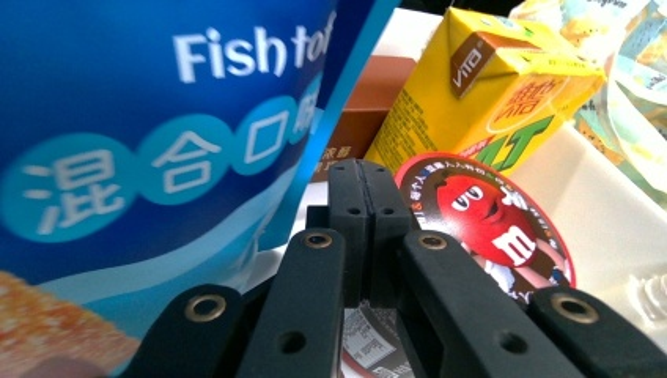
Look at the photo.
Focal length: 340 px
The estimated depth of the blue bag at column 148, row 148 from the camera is 2.0 in.
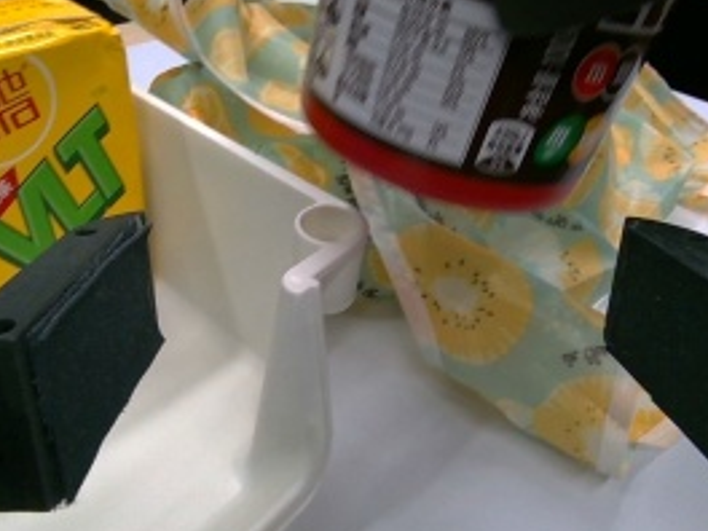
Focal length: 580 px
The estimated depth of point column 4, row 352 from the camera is 2.5 in.
